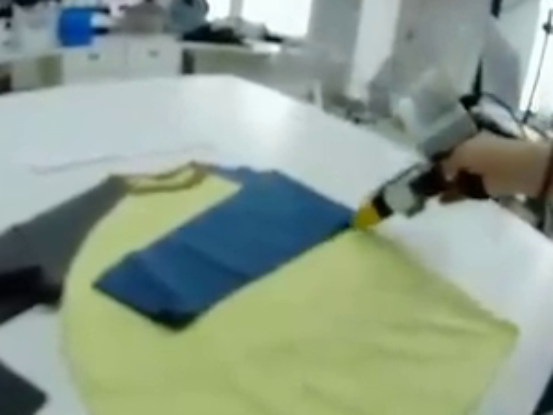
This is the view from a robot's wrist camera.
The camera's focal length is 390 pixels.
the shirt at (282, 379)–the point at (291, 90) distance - 2.702 m
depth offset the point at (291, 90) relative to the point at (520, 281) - 2.321 m
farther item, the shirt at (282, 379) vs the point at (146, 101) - The point at (146, 101)
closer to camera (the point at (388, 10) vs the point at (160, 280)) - The point at (160, 280)
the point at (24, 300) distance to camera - 0.249 m
